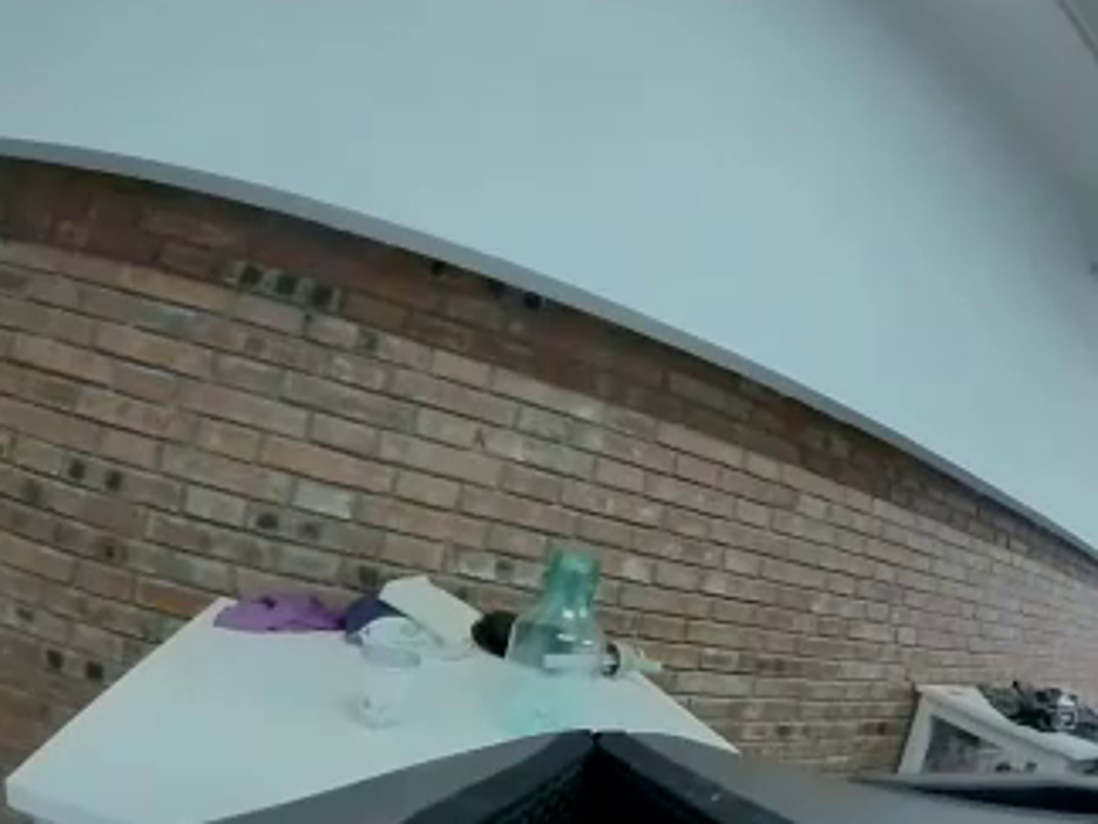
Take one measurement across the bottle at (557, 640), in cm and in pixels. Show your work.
Actual size ≈ 12.1 cm
Edges: (510, 640), (604, 640)
Size in the image = 604 - 510 = 94 px
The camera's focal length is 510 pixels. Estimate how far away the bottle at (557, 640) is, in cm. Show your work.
Distance = focal length · actual size / size in the image = 510 · 12.1 / 94 = 65.6 cm
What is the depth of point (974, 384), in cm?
129.4
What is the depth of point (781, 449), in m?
1.184
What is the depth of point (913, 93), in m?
1.216
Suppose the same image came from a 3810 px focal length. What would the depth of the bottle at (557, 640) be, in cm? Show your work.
Distance = focal length · actual size / size in the image = 3810 · 12.1 / 94 = 490.4 cm
